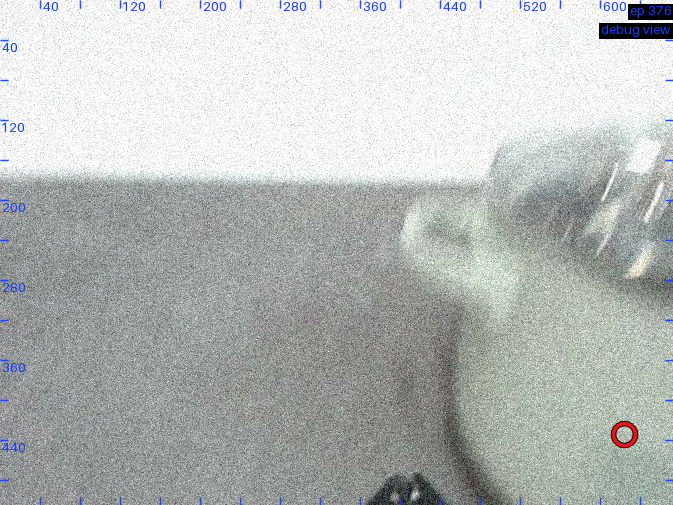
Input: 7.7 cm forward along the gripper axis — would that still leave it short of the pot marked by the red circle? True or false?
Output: true
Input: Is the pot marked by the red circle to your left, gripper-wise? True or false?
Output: false
